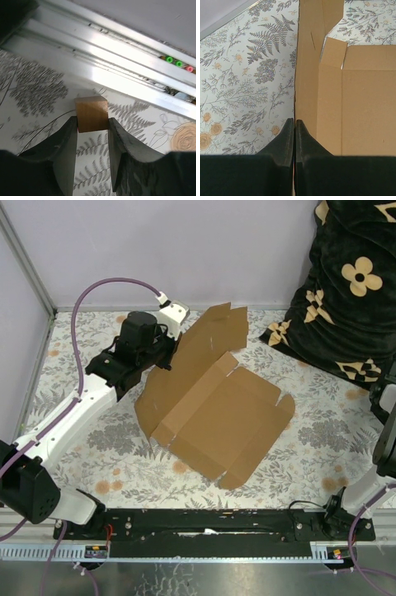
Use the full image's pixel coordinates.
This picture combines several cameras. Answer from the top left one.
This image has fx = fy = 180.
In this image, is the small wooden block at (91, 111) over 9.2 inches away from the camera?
Nope.

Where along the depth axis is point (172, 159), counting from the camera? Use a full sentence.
Measured from the camera, point (172, 159) is 1.3 inches away.

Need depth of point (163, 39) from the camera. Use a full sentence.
In this image, the depth of point (163, 39) is roughly 8.5 inches.

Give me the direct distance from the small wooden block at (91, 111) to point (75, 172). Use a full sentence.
The Euclidean distance from the small wooden block at (91, 111) to point (75, 172) measures 2.9 inches.

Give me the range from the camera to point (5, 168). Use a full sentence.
From the viewpoint of this photo, point (5, 168) is 1.3 inches away.

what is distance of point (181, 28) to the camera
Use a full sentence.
Measured from the camera, point (181, 28) is 6.9 inches away.

